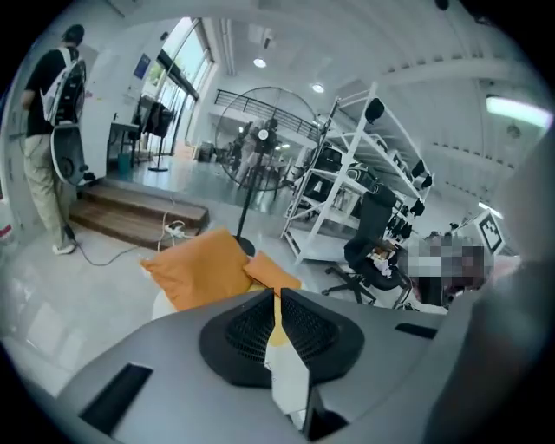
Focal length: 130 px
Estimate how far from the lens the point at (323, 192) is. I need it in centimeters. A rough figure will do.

About 202 cm.

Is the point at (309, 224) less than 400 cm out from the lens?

Yep.

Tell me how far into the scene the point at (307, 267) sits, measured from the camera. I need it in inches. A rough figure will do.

About 59 in.

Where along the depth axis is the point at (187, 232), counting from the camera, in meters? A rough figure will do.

About 1.11 m.

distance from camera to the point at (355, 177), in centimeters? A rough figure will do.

About 123 cm.

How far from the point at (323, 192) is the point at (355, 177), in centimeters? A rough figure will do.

About 80 cm.

